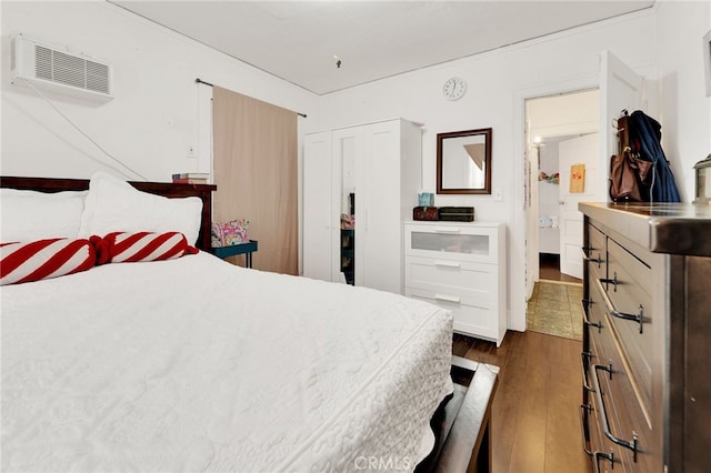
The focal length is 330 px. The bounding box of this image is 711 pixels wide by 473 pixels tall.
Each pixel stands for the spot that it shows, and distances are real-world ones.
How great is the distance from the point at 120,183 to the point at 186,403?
5.90 ft

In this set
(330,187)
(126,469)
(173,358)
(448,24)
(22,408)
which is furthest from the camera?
(330,187)

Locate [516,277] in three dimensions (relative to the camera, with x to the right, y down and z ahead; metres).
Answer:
(1.44, 0.36, 2.95)

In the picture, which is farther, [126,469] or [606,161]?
[606,161]

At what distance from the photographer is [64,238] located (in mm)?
1618

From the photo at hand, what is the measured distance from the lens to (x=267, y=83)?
348 centimetres

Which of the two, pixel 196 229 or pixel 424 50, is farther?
pixel 424 50

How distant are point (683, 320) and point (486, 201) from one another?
2880 millimetres

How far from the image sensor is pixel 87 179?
2.15 metres

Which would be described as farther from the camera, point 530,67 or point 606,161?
point 530,67

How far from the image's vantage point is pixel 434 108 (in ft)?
11.0

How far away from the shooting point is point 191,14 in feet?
8.04

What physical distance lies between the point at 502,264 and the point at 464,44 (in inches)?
76.3

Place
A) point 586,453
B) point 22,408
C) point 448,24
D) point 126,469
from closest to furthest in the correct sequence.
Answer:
point 126,469, point 22,408, point 586,453, point 448,24

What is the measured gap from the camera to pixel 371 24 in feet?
8.42

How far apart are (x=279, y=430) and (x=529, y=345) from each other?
268cm

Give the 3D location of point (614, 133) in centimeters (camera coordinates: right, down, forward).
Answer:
(159, -63, 202)

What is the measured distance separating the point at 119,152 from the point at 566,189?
5.68m

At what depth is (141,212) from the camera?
1885 mm

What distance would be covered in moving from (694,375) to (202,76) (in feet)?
11.2

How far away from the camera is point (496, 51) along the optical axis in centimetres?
297

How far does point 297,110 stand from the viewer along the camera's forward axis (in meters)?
3.83

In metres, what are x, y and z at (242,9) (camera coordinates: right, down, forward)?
(-0.82, -1.64, 2.38)
